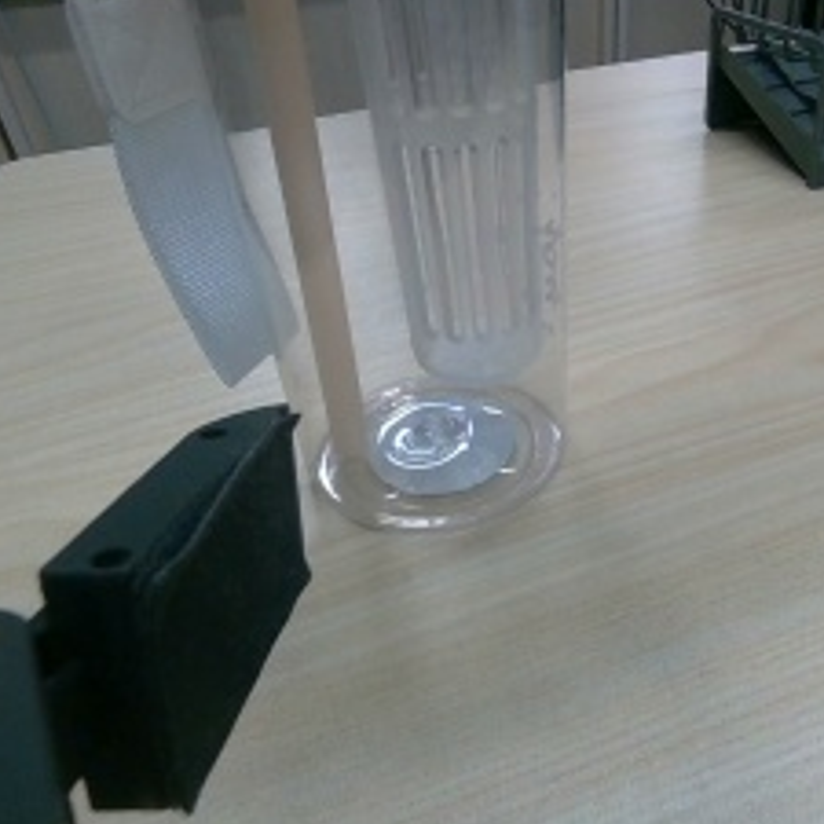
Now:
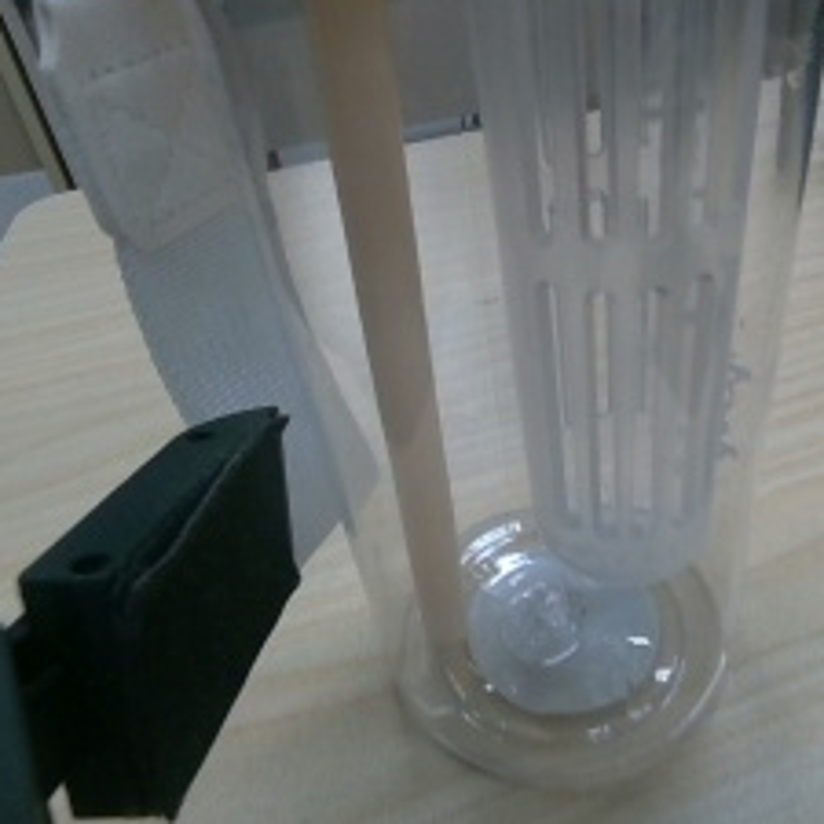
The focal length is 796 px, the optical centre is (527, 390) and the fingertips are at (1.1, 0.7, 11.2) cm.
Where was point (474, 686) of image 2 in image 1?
[373, 481]
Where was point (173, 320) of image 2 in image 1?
[150, 178]
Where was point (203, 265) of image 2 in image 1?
[169, 141]
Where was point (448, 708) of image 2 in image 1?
[352, 495]
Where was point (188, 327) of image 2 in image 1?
[160, 186]
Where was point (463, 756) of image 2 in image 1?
[362, 522]
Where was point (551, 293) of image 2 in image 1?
[403, 151]
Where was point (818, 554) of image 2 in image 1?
[641, 398]
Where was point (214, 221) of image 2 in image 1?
[178, 110]
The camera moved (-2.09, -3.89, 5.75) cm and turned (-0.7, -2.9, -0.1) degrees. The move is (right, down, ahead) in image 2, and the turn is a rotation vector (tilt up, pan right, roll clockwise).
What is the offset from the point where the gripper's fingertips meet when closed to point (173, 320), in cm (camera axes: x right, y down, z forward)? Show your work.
In image 1: (150, 178)
Lens distortion: small
Corrected for the turn = (150, 178) rotated by (0.7, 2.9, 0.1) degrees = (197, 172)
Disparity in y = 172 - 320 = -148 px
Pixels from centre = 172 - 390 = -218 px
Depth = (focal length * move down - pixels from centre * move ahead) / disparity = (796 * (-3.89) - (-218) * 5.75) / (-148) = (-3096.44 - (-1253.5)) / (-148) = -1842.94 / (-148) = 12.5 cm
Right of the camera = (x - centre x) * depth / focal length = (173 - 527) * 12.5 / 796 = -5.6 cm
Down from the camera = (y - centre y) * depth / focal length = (320 - 390) * 12.5 / 796 = -1.1 cm
From the fingertips = (right, down, depth) - fingertips = (-5.6, -1.1, 12.5) - (1.1, 0.7, 11.2) = (-6.7, -1.8, 1.3) cm
If I closed now, would that point be between the fingertips? no
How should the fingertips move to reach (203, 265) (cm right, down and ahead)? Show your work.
In image 1: (169, 141)
Lens distortion: small
Corrected for the turn = (169, 141) rotated by (0.7, 2.9, 0.1) degrees = (216, 135)
Disparity in y = 135 - 265 = -130 px
Pixels from centre = 135 - 390 = -255 px
Depth = (focal length * move down - pixels from centre * move ahead) / disparity = (796 * (-3.89) - (-255) * 5.75) / (-130) = (-3096.44 - (-1466.25)) / (-130) = -1630.19 / (-130) = 12.5 cm
Right of the camera = (x - centre x) * depth / focal length = (203 - 527) * 12.5 / 796 = -5.1 cm
Down from the camera = (y - centre y) * depth / focal length = (265 - 390) * 12.5 / 796 = -2.0 cm
From the fingertips = (right, down, depth) - fingertips = (-5.1, -2.0, 12.5) - (1.1, 0.7, 11.2) = (-6.2, -2.7, 1.3) cm
If I closed now, would that point be between the fingertips? no
